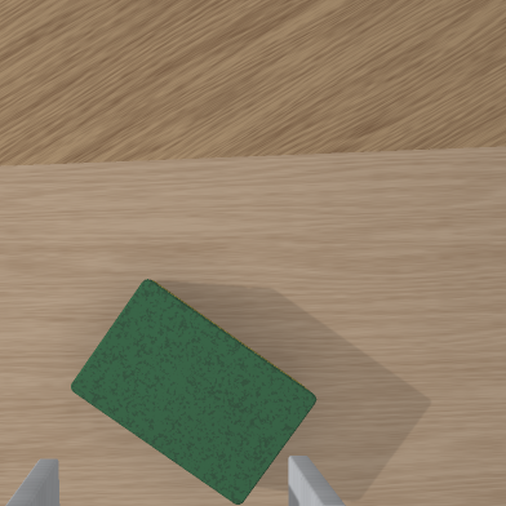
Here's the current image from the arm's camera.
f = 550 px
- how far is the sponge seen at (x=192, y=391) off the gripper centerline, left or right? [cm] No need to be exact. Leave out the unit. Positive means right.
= +1
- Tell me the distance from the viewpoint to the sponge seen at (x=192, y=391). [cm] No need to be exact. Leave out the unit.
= 29
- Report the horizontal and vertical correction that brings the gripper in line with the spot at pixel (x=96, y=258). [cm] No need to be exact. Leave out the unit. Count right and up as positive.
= -4, +7
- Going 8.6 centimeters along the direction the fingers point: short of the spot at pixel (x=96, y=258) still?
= yep
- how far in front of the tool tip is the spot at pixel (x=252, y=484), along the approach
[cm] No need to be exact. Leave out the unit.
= 13
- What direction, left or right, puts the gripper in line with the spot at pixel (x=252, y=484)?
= right
